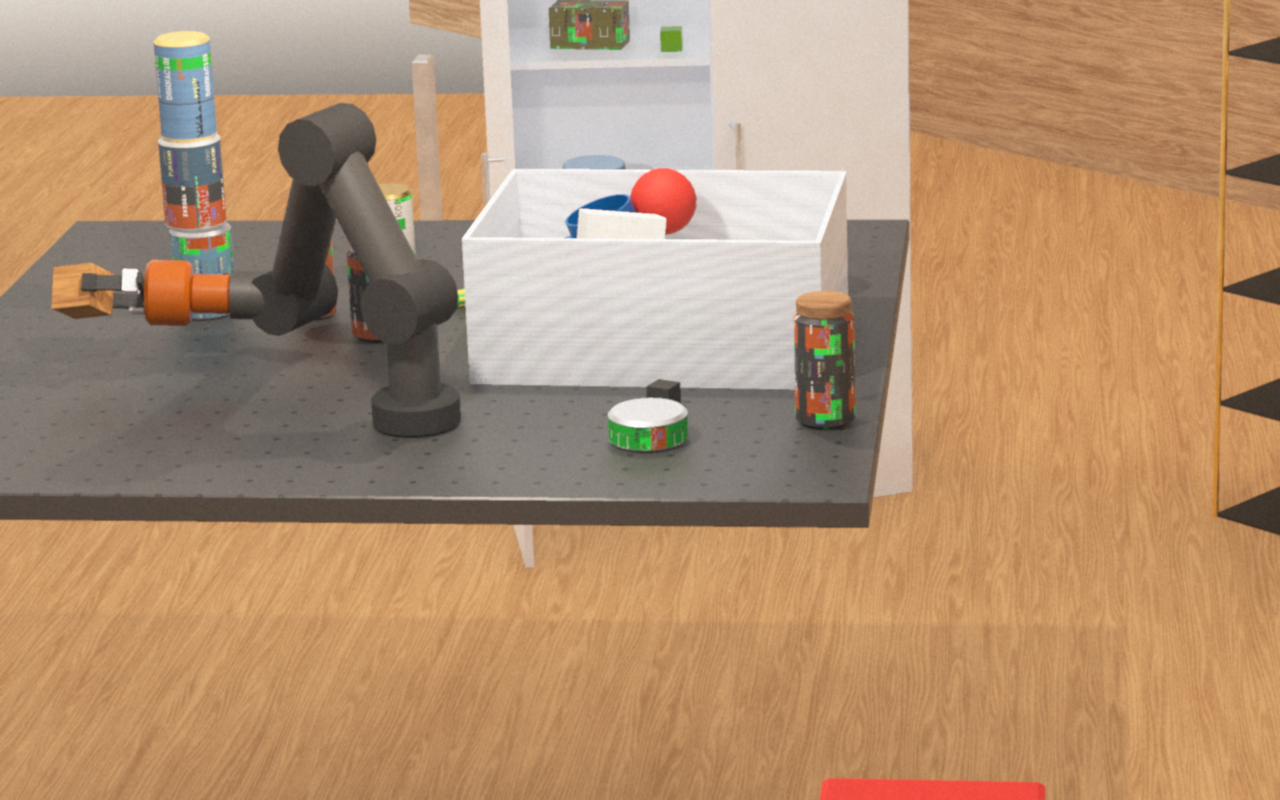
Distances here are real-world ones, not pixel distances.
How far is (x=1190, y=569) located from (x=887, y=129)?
2.863ft

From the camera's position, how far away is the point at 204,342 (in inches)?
154.37

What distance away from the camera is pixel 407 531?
5.582 meters

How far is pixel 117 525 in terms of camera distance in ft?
18.557

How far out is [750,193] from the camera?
392.4cm

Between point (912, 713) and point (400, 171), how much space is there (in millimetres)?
3321

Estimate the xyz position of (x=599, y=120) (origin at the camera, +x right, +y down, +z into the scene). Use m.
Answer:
(-0.070, -0.486, 5.765)

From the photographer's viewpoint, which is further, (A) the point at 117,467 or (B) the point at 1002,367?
(B) the point at 1002,367

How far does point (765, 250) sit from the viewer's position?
11.928ft

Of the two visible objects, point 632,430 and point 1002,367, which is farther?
point 1002,367

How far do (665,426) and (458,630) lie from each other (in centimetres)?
173.5

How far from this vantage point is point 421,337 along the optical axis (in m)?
3.557

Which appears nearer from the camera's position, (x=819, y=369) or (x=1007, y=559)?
(x=819, y=369)

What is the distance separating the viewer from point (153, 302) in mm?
3772

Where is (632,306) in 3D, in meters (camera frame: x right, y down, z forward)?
(-0.008, -0.104, 3.681)

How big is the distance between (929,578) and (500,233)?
5.366ft

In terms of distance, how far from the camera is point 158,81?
392.7 cm

